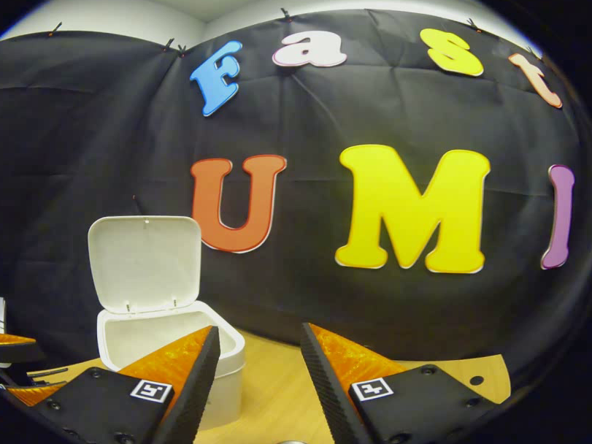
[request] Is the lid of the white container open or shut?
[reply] Open
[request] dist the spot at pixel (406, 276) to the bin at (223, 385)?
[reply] Approx. 16.9 in.
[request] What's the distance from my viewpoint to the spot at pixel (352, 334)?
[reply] Approx. 20.8 in.
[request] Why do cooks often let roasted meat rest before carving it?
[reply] Resting helps the meat hold on to its juices when it is cut.
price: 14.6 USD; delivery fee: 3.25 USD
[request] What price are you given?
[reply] The price is 14.6 USD.
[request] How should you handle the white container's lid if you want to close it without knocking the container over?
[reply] Push the raised lid gently forward and down from its top edge, keeping the container steady.
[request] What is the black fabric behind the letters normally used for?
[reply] It is normally used as a backdrop to cover what's behind it and give a plain background.
